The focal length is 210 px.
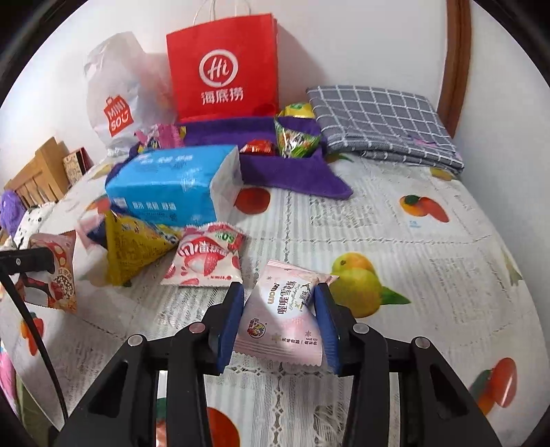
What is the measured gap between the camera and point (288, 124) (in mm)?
385

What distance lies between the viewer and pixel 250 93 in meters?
0.357

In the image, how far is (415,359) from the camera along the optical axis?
0.179 ft

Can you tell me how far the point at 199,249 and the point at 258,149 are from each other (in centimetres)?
18.9

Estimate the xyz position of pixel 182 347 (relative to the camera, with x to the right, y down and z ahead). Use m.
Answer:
(-0.035, 0.041, 0.063)

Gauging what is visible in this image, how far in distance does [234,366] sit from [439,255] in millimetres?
216

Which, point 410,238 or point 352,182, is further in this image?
point 352,182

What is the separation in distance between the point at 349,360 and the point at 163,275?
0.167 meters

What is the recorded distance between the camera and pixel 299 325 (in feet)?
0.338

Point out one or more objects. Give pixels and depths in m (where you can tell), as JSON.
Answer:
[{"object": "white Miniso bag", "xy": [117, 103]}, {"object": "folded grey checked cloth", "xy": [382, 120], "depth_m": 0.366}, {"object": "red paper bag", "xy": [223, 69], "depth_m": 0.317}, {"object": "purple towel", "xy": [285, 172], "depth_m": 0.243}]

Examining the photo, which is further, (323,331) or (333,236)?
(333,236)

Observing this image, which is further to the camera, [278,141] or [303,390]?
[278,141]

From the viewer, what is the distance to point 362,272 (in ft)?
0.558

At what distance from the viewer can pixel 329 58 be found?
36.5 centimetres

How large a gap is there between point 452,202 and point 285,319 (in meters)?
0.315

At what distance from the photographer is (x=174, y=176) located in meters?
0.180

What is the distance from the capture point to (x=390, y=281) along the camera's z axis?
0.162 metres

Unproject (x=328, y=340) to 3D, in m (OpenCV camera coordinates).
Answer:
(0.021, 0.046, 0.081)
